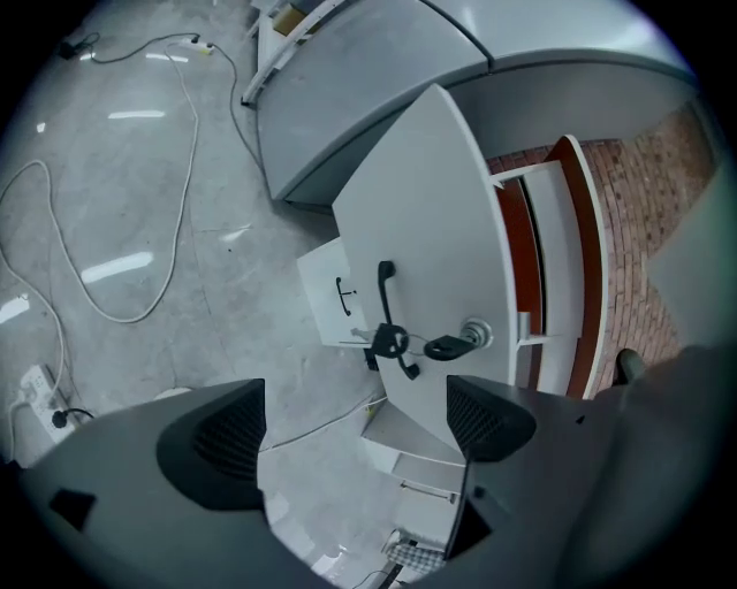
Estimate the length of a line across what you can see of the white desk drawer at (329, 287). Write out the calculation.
Real span ≈ 35.2 cm
Edge pixels: (318, 249), (347, 346)
Span in the image = √((347 − 318)² + (346 − 249)²) = 101 px
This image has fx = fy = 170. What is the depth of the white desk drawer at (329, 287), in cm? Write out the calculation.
Distance from the camera = focal length × real span / span in the image = 170 × 35.2 / 101 = 59.2 cm
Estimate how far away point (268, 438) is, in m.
0.416
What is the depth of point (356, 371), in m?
0.781
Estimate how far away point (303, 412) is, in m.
0.540
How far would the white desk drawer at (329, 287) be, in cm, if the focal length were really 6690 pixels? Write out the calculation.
Distance from the camera = focal length × real span / span in the image = 6690 × 35.2 / 101 = 2331.6 cm
